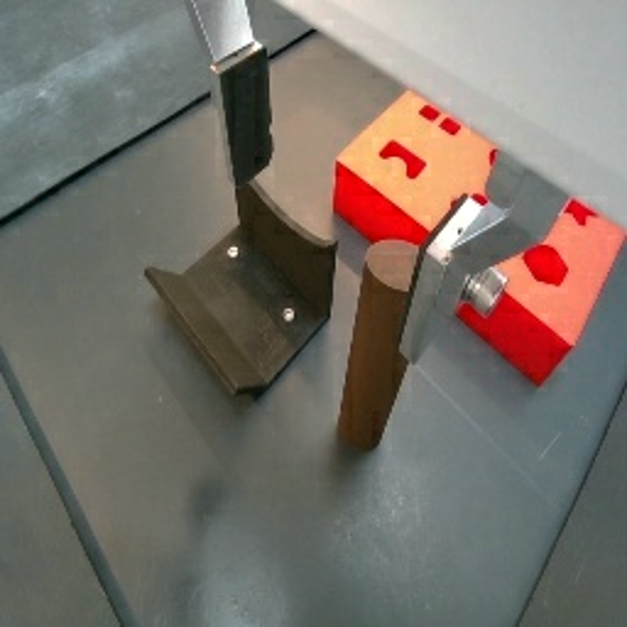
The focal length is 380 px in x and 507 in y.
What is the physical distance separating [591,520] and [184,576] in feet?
0.898

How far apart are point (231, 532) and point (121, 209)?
0.276 m

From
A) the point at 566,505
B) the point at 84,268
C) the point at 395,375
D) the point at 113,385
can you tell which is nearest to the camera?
the point at 395,375

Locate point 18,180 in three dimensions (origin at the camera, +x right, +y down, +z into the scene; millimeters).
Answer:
(-317, -110, 416)

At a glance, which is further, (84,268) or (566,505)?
(84,268)

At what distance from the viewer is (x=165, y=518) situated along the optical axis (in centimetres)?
26.8

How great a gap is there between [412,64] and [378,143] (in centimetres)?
31.3

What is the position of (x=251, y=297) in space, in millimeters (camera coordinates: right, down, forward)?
(-50, -11, 343)

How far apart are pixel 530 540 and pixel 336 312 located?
194mm

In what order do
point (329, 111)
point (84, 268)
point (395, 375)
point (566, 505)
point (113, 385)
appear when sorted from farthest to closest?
point (329, 111), point (84, 268), point (113, 385), point (566, 505), point (395, 375)

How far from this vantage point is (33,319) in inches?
13.25

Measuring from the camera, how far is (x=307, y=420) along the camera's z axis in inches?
11.87

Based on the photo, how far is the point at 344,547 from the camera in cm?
26.2

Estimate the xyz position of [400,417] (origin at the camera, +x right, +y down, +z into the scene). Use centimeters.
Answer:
(7.5, 6.2, 30.4)

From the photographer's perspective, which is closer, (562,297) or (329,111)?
(562,297)

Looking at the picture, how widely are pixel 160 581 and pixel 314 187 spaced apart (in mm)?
308

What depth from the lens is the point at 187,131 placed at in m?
0.456

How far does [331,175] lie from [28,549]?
0.358 m

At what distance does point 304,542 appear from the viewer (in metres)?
0.263

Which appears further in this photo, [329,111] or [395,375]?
[329,111]

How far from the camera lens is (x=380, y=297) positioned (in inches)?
6.92

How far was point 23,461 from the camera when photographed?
0.874ft

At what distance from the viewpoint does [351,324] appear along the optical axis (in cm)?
34.1
